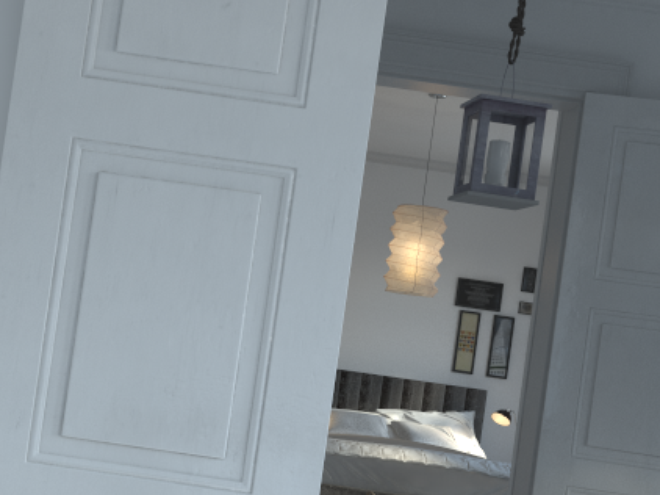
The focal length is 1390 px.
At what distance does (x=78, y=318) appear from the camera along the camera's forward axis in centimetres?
252

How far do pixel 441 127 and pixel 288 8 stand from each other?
7.30 meters

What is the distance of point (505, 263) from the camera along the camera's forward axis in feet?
37.9

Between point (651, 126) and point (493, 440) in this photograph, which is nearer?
point (651, 126)

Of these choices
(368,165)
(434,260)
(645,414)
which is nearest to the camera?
(645,414)

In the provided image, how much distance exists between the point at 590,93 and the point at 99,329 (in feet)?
12.1

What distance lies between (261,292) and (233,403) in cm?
21

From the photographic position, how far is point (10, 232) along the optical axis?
8.23 feet

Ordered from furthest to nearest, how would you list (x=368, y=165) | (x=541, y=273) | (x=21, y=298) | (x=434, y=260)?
(x=368, y=165) → (x=434, y=260) → (x=541, y=273) → (x=21, y=298)

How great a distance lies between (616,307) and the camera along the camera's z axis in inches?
226

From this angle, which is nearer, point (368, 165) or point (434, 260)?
point (434, 260)

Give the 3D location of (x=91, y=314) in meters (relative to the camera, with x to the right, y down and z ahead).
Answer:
(-0.44, 0.12, 2.52)

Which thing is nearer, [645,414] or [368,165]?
[645,414]

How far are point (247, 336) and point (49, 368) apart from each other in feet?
1.22

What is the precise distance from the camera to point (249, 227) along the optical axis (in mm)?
2565

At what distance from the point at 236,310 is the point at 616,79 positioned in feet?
12.0

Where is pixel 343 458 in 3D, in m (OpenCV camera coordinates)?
(0.08, 1.37, 9.09)

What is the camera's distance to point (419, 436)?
10.5 meters

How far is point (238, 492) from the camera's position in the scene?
254cm

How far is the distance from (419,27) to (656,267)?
135cm

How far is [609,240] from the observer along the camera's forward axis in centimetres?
577

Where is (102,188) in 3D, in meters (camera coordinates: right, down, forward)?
(-0.42, -0.11, 2.54)

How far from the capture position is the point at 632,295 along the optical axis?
5745mm
